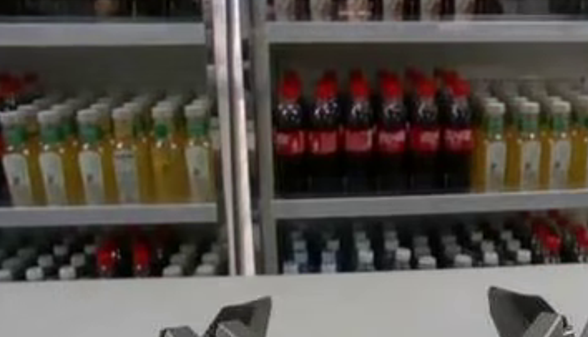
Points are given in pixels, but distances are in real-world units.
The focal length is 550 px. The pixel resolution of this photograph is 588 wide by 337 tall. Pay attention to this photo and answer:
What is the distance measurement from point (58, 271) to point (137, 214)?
0.849 feet

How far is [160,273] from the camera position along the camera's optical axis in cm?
123.4

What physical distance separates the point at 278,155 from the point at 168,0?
0.375m

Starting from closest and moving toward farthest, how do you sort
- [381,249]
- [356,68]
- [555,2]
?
[555,2], [381,249], [356,68]

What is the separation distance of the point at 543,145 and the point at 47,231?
119.8 cm

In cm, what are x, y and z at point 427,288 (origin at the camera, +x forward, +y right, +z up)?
(58.0, 14.5, -12.9)

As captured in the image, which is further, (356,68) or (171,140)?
(356,68)

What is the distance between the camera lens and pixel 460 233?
1.339m

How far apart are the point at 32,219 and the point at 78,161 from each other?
0.484ft

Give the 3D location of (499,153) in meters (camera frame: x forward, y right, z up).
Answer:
(1.118, 0.433, 0.032)

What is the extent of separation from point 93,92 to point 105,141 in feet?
1.087

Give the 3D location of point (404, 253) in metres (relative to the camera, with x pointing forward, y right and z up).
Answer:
(1.162, 0.239, -0.182)

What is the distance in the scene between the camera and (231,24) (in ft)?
3.306

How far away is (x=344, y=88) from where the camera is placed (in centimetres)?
140.3

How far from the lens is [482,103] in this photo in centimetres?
113.3

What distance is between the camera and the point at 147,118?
1213 millimetres

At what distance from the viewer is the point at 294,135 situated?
1136 millimetres

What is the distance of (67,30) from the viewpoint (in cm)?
112.2

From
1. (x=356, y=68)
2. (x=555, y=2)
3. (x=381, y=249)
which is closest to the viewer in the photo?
(x=555, y=2)

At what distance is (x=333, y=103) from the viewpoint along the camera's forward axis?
44.79 inches

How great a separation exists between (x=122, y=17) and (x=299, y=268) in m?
0.627

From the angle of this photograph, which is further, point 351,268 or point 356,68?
point 356,68
